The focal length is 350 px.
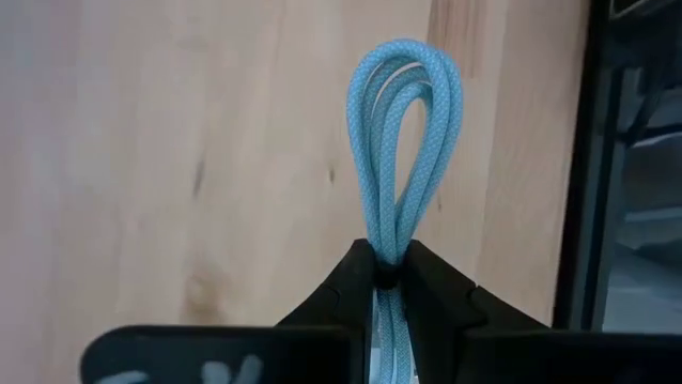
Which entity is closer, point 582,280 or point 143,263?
point 582,280

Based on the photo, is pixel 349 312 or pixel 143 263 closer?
pixel 349 312

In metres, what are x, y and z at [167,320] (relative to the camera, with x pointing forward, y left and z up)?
(0.228, 0.115, -0.085)

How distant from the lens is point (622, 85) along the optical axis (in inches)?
7.78

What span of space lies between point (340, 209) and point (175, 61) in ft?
0.481

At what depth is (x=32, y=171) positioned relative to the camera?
237 millimetres

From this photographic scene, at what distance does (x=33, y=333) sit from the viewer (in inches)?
9.28

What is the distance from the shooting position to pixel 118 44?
0.233 meters

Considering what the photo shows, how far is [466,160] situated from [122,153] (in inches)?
8.86

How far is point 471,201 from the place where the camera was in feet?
0.696

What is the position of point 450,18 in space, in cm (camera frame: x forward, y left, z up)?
(21.5, -6.8, 10.8)

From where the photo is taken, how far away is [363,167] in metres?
0.091

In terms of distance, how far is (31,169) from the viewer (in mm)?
237

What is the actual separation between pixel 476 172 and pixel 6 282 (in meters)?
0.323

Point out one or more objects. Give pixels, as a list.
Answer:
- looped light-blue cable (405,149)

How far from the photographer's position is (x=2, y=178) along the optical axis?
0.239 meters

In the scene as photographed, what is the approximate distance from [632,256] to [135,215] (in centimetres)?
31.3

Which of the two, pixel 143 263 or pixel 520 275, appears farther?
pixel 143 263
